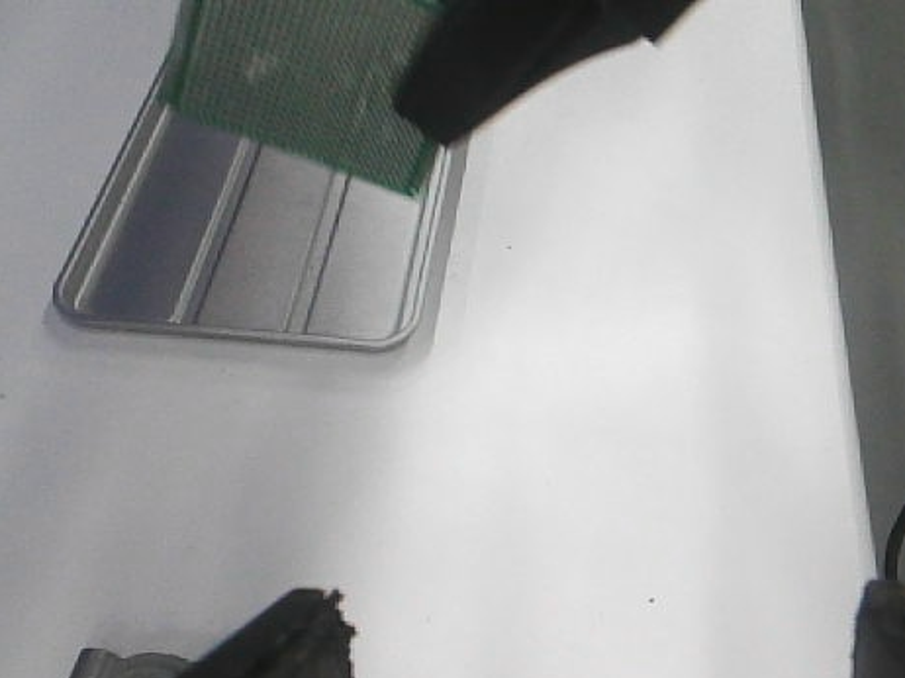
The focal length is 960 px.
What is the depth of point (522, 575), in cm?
34.5
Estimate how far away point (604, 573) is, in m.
0.348
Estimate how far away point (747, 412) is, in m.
0.391
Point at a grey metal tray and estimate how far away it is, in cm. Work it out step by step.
Location: (218, 234)
Edges: (94, 204), (443, 267)
Span in the image = sqrt((443 - 94)^2 + (267 - 204)^2) = 355 px
Physical span ≈ 15.1 cm
Distance from the camera = focal length * physical span / span in the image = 960 * 15.1 / 355 = 40.8 cm
